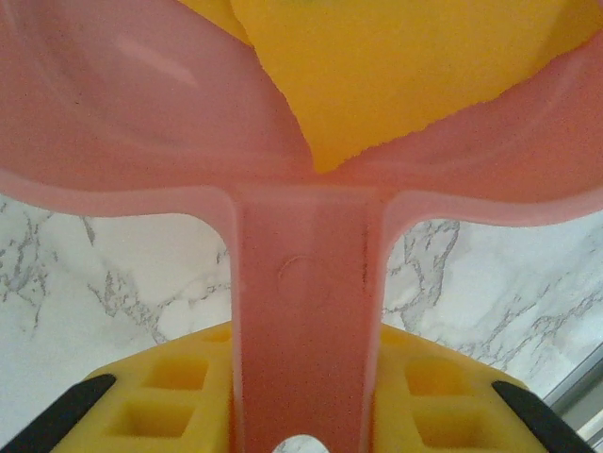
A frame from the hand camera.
- So how far away from us is pixel <379, 287> in this picture?
(a) 20 cm (b) 35 cm (c) 11 cm (d) 6 cm
- (d) 6 cm
- Pixel <289, 63> is how far from the camera?
(a) 5 cm (b) 8 cm
- (b) 8 cm
- camera to pixel <137, 406> distance pls
(a) 1 cm (b) 6 cm (c) 3 cm
- (b) 6 cm
- What's the distance to pixel <223, 136> from the camera position?
(a) 9 cm (b) 2 cm (c) 4 cm (d) 17 cm
- (a) 9 cm
